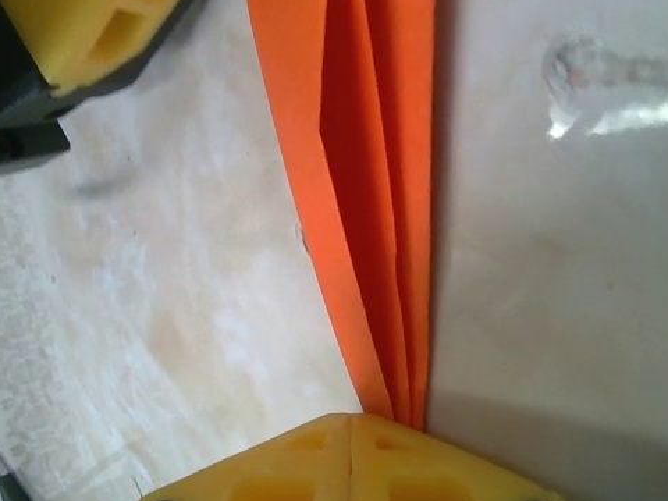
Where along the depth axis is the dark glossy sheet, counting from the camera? I don't see any dark glossy sheet in this image.
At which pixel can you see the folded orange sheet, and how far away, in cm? (372, 105), 7.4 centimetres
